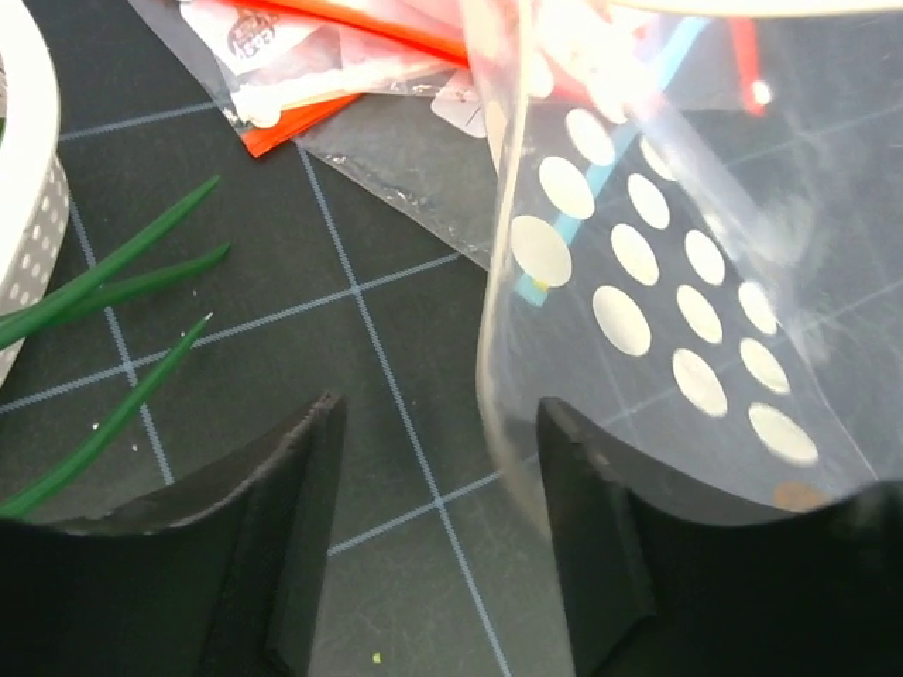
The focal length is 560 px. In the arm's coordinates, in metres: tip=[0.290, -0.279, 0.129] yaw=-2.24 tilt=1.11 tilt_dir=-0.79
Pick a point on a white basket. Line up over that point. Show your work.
White basket: pixel (33, 177)
Spot straight below the gripper: (386, 431)
Gap right in the picture ≈ -0.116 m
Gap up in the picture ≈ 0.066 m
Picture right, in the arm's axes = (cos(yaw), sin(yaw)) = (cos(-2.24), sin(-2.24)) = (-0.620, -0.784)
Picture up, in the arm's axes = (-sin(yaw), cos(yaw)) = (0.784, -0.620)
Move = gap right * picture right + gap up * picture up = -0.116 * (-0.620, -0.784) + 0.066 * (0.784, -0.620) = (0.124, 0.050) m
New position = tip + move = (0.290, -0.279) + (0.124, 0.050) = (0.414, -0.229) m
Length of the move = sqrt(0.124^2 + 0.050^2) = 0.134 m
Lined up already (within 0.02 m)? 0.134 >= 0.02, so no
